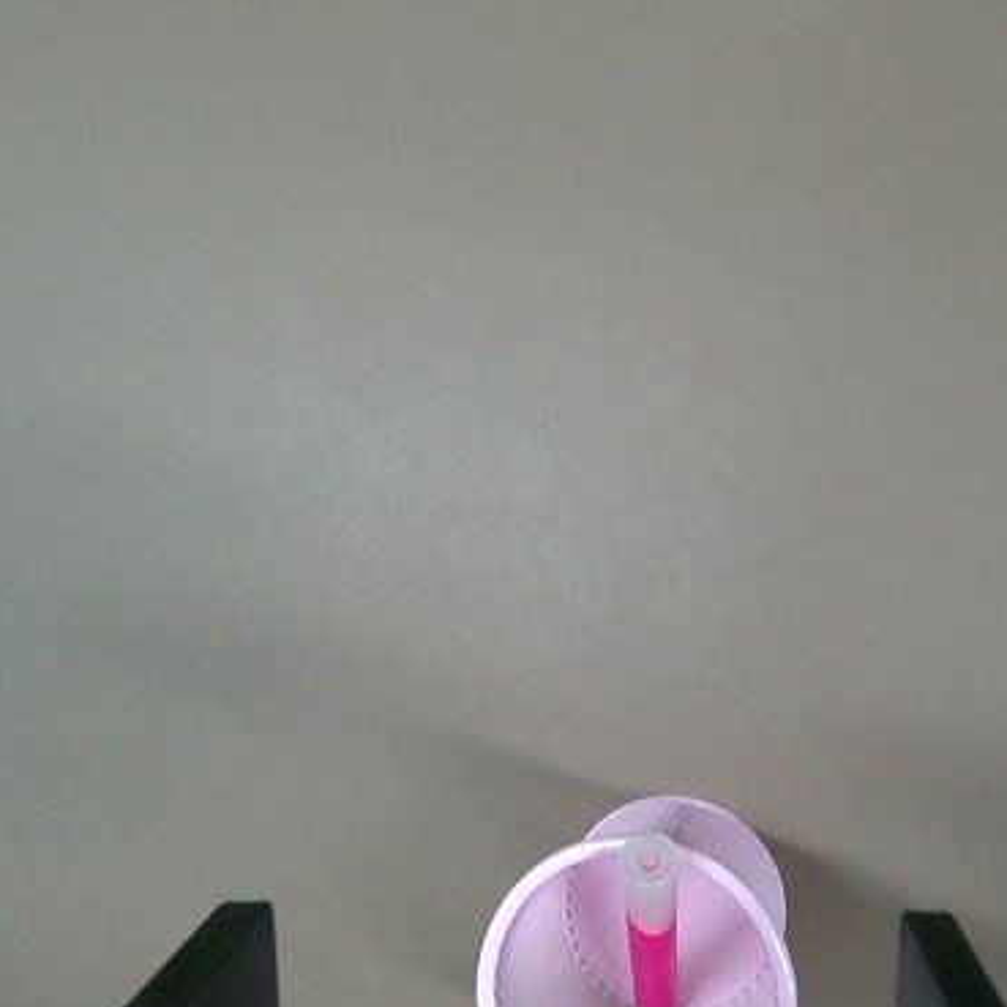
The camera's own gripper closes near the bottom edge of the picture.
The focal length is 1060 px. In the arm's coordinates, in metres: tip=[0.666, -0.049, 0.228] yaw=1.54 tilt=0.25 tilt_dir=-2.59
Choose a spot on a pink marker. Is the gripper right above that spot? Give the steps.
Pink marker: pixel (650, 858)
Spot straight below the gripper: (685, 852)
Offset right in the picture ≈ -0.008 m
Offset up in the picture ≈ 0.001 m
Picture right, in the arm's axes = (cos(yaw), sin(yaw)) = (cos(1.54), sin(1.54)) = (0.031, 1.000)
Picture up, in the arm's axes = (-sin(yaw), cos(yaw)) = (-1.000, 0.031)
Move = offset right * picture right + offset up * picture up = -0.008 * (0.031, 1.000) + 0.001 * (-1.000, 0.031) = (-0.001, -0.008) m
Goal = tip + move = (0.666, -0.049) + (-0.001, -0.008) = (0.665, -0.057) m
Length of the move = sqrt((-0.001)^2 + (-0.008)^2) = 0.008 m
Lined up (within 0.02 m)? 0.008 < 0.02, so yes
